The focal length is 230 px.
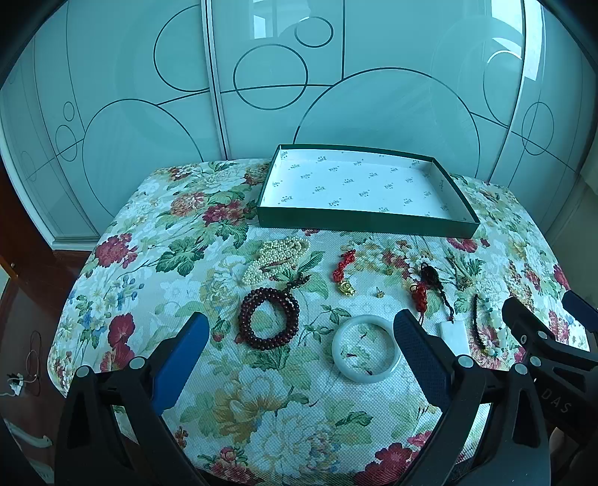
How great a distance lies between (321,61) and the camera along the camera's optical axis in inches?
13.05

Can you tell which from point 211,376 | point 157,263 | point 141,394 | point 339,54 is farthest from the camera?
point 339,54

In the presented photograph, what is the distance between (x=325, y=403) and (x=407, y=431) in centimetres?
8.4

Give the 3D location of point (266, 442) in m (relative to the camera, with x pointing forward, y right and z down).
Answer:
(0.142, -0.030, 0.164)

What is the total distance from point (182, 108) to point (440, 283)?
0.591 meters

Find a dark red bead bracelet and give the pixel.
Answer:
(269,320)

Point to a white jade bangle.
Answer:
[368, 348]

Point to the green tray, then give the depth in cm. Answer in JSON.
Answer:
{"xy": [366, 221], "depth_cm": 29.0}

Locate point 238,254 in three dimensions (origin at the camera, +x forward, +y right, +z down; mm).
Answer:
(282, -80, 6)

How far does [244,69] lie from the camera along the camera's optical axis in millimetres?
344

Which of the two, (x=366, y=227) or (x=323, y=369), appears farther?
(x=366, y=227)

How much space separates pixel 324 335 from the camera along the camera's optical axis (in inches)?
8.39

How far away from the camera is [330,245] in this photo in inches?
11.44

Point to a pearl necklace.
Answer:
(277, 258)

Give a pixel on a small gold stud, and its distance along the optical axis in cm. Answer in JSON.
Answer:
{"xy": [379, 292], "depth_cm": 23.8}

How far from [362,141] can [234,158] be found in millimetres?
302

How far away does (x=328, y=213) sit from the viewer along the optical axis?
285mm

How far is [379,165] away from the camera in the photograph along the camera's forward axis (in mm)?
432

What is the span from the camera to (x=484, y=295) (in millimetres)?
227

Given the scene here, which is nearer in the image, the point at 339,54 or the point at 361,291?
the point at 361,291

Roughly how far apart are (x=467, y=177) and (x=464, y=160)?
0.201 ft

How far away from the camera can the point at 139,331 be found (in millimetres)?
207
